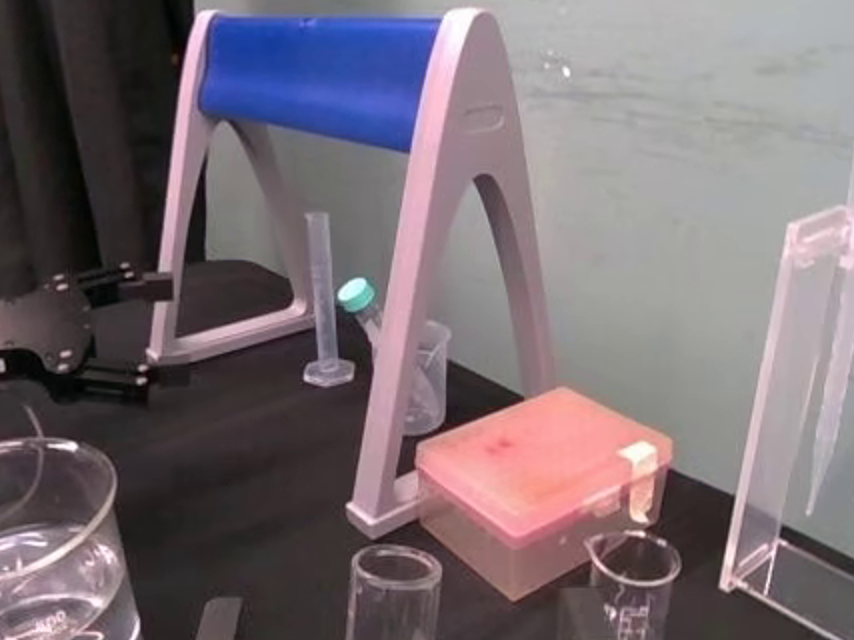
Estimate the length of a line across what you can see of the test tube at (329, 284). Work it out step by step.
Actual size ≈ 12.8 cm
Edge pixels: (329, 223), (329, 387)
Size in the image = 387 − 223 = 164 px
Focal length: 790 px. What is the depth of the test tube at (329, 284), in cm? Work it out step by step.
Distance = focal length × actual size ÷ size in the image = 790 × 12.8 ÷ 164 = 61.7 cm
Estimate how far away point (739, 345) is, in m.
0.72
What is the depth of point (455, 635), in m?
0.38
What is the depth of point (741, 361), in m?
0.72
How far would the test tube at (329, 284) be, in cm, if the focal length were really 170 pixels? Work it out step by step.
Distance = focal length × actual size ÷ size in the image = 170 × 12.8 ÷ 164 = 13.3 cm
